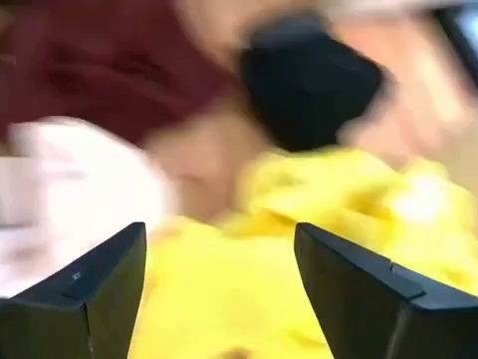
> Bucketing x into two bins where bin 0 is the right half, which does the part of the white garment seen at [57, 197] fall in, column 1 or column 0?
column 1
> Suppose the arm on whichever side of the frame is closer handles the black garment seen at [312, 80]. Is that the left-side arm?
no
